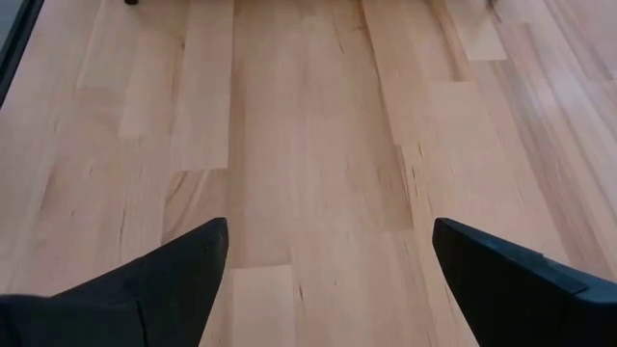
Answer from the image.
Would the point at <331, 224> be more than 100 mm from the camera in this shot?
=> yes
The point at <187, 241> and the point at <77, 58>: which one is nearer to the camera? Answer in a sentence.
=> The point at <187, 241> sits closer.
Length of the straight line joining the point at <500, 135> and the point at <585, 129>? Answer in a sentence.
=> That's roughly 81 mm.
